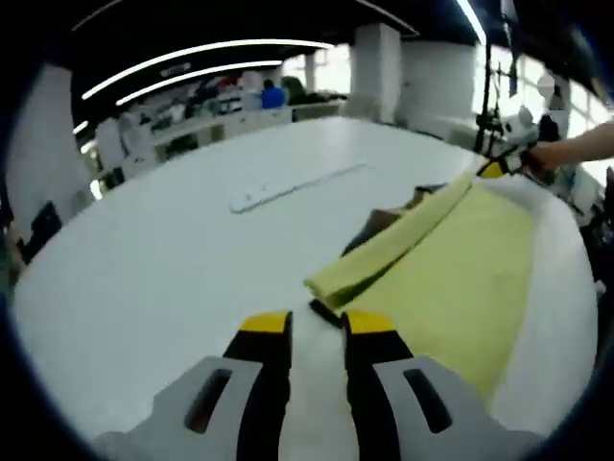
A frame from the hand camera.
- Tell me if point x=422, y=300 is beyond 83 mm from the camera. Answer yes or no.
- yes
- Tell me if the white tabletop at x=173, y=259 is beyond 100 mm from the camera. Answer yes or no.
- yes
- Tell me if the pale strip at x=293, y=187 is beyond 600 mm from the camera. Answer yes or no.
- no
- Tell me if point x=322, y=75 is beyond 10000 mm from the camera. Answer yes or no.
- no
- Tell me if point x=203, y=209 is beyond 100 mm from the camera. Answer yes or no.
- yes
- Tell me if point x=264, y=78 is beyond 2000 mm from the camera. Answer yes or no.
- yes
